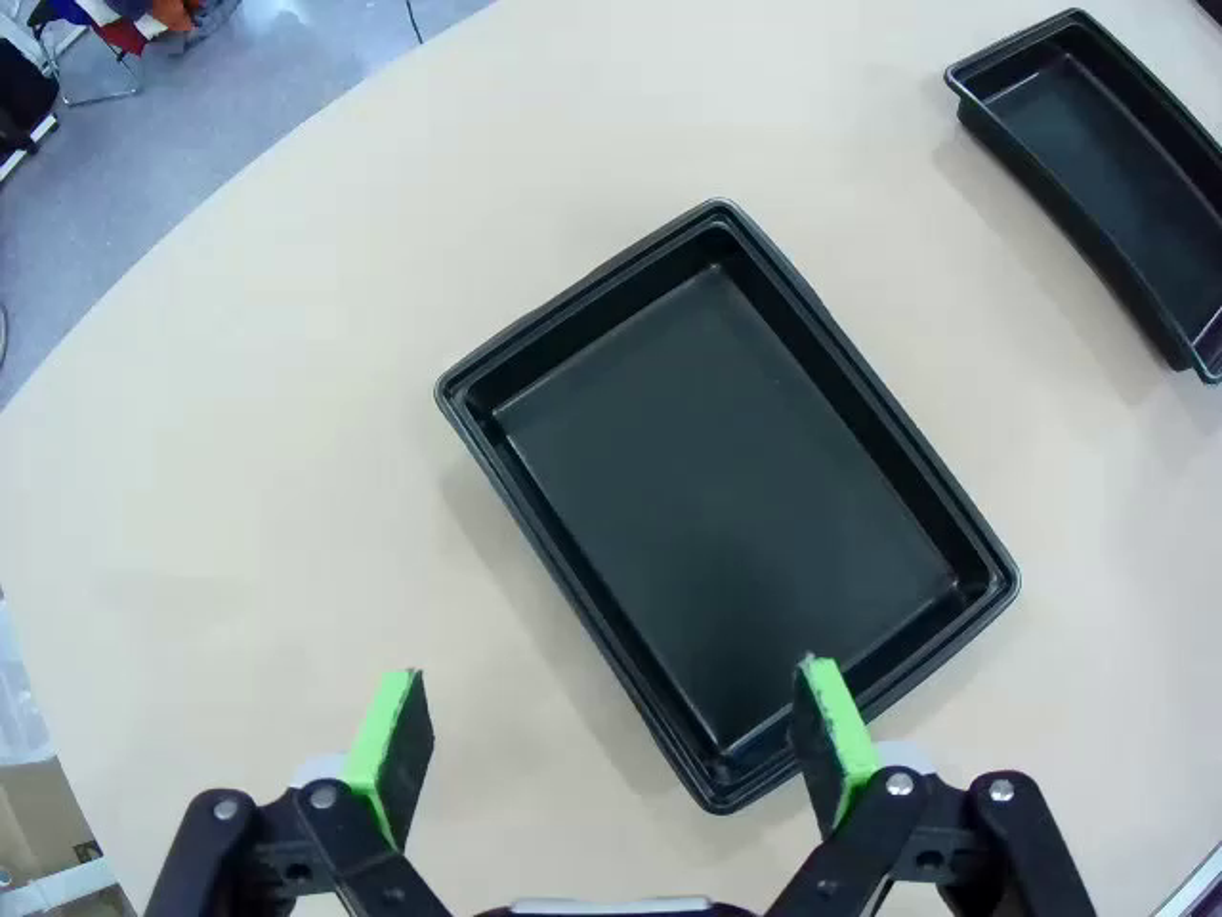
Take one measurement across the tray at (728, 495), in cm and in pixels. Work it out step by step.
True size ≈ 13.6 cm
Edges: (573, 605), (883, 389)
Size in the image = √((883 − 573)² + (605 − 389)²) = 378 px
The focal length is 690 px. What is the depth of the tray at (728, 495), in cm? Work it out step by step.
Depth = focal length × true size ÷ size in the image = 690 × 13.6 ÷ 378 = 24.8 cm
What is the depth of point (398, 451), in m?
0.282
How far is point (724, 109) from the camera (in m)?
0.295
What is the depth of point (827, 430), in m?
0.261
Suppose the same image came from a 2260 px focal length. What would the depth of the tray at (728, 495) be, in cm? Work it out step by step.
Depth = focal length × true size ÷ size in the image = 2260 × 13.6 ÷ 378 = 81.3 cm
